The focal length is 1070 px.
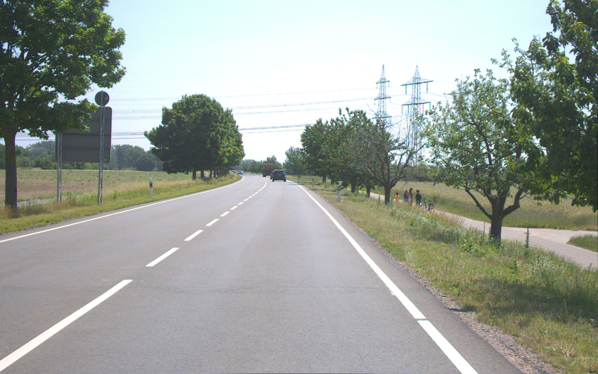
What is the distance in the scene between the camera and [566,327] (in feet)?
35.3

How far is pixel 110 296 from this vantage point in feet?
41.4

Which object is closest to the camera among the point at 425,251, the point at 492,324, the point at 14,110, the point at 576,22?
the point at 492,324

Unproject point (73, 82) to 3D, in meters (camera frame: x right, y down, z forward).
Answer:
(-7.60, -3.39, 36.31)

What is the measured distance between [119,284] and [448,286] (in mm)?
4330

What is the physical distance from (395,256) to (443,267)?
270cm

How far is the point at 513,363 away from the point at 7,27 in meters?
29.6

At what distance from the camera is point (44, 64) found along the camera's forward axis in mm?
37599

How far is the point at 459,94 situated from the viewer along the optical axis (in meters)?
27.1

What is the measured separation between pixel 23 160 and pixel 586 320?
2904 centimetres

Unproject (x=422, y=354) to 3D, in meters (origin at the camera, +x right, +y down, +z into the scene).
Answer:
(1.05, 1.42, 8.90)

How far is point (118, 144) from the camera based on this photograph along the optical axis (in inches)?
1707

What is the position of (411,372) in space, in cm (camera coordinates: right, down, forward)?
(87, 143, 813)

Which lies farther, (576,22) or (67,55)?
(67,55)

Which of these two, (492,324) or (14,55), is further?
(14,55)

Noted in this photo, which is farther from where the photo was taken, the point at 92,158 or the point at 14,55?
the point at 92,158

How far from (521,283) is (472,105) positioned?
11.7 meters

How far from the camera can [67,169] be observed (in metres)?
42.8

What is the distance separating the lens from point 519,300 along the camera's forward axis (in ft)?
42.4

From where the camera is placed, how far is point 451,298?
43.0ft

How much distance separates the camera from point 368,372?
26.4 ft

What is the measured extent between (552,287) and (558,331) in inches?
202

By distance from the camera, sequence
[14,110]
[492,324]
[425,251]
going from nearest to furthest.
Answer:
1. [492,324]
2. [425,251]
3. [14,110]
